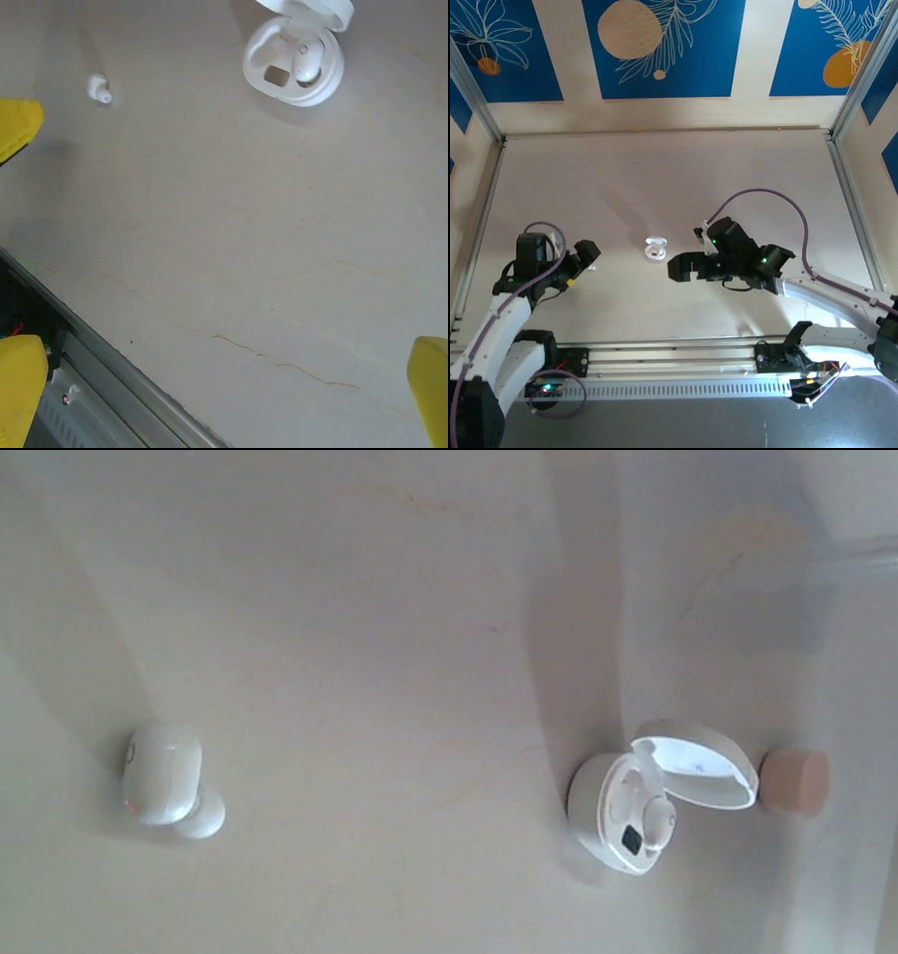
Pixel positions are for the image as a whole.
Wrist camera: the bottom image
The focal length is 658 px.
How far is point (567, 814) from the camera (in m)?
0.25
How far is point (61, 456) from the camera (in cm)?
12.3
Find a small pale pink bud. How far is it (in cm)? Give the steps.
Position in the image: (795, 781)
Edges: (789, 814), (799, 747)
Span in the image = sqrt((799 - 789)^2 + (814 - 747)^2) = 68 px
Actual span: about 3.9 cm
Depth = focal length * actual span / span in the image = 658 * 3.9 / 68 = 37.7 cm
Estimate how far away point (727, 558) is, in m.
0.33
